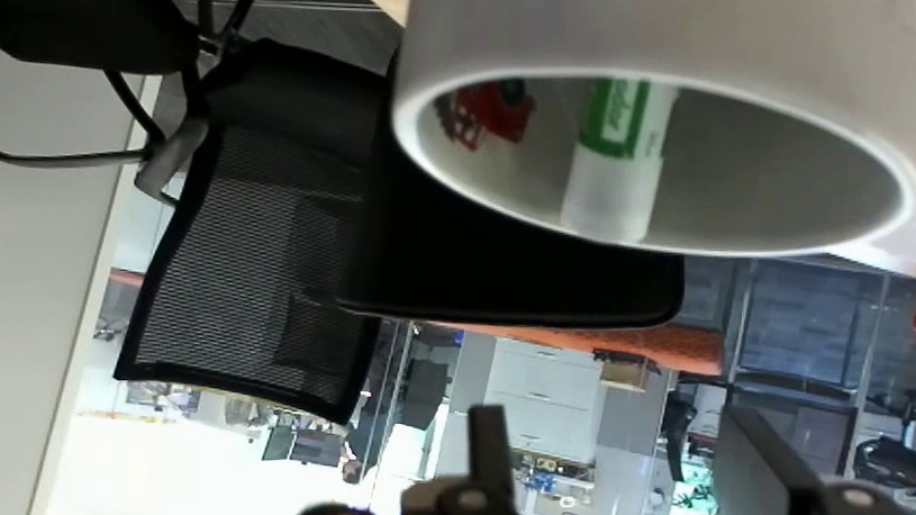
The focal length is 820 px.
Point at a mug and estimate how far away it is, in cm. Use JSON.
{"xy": [795, 52], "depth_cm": 9.0}
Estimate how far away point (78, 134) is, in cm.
177.9
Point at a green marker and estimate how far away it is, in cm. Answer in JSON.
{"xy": [610, 198], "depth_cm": 17.0}
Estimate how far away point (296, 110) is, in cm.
129.0
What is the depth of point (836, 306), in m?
3.79
